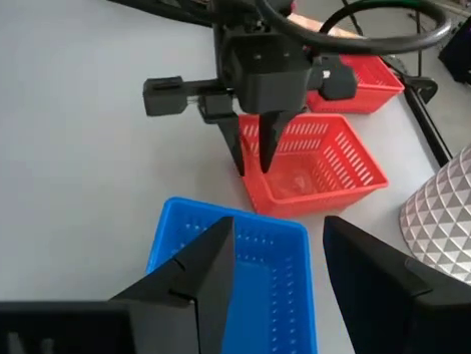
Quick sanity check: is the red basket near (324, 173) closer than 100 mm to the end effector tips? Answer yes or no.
no
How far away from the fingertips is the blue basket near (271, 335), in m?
That's about 0.174 m.
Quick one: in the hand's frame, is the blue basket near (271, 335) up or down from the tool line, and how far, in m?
You'd move 0.145 m down.
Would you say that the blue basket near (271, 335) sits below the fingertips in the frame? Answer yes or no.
Yes.
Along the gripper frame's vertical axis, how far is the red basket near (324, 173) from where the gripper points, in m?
The gripper should go 0.081 m down.
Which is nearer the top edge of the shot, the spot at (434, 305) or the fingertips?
The fingertips are closer to the top edge than the spot at (434, 305).
